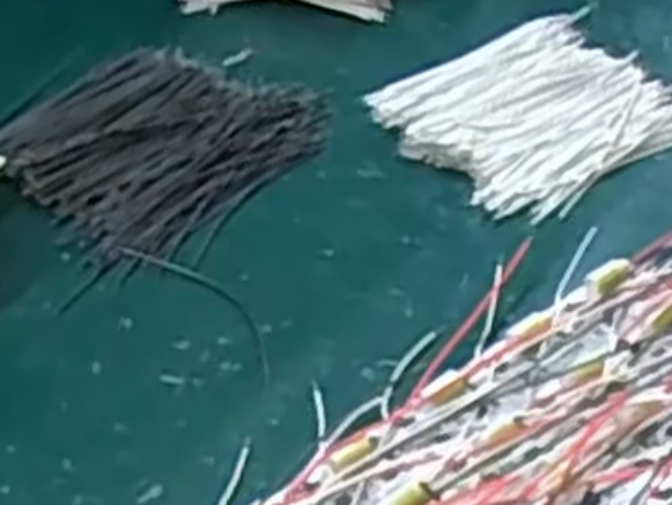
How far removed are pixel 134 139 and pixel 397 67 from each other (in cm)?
10.8

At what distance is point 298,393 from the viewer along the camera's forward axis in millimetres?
385

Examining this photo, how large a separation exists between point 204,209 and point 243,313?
0.168ft

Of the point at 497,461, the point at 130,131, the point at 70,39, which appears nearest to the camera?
the point at 497,461

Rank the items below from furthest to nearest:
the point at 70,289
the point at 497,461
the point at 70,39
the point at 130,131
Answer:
the point at 70,39 > the point at 130,131 > the point at 70,289 > the point at 497,461

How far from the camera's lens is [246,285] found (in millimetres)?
422

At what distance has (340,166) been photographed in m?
0.464

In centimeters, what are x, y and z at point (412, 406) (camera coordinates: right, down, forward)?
(2.2, 4.5, 37.4)

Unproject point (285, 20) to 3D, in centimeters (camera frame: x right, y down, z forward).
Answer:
(-2.0, -9.5, 53.4)

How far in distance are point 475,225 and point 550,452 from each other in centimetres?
10.4

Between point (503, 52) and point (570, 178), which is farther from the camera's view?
point (503, 52)

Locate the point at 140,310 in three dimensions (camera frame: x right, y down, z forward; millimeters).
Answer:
(-62, 19, 416)

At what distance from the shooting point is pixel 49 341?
0.409 m

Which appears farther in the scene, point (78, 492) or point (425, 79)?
point (425, 79)

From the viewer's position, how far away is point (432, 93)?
0.479m

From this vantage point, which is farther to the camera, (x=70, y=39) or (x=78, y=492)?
(x=70, y=39)

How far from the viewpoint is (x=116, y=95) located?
0.484m

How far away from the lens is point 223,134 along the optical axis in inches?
18.48

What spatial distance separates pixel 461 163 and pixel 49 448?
0.172 meters

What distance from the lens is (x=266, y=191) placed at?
0.453 metres

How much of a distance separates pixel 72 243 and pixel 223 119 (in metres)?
0.076

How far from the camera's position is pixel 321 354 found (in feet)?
1.305

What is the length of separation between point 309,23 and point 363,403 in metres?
0.207
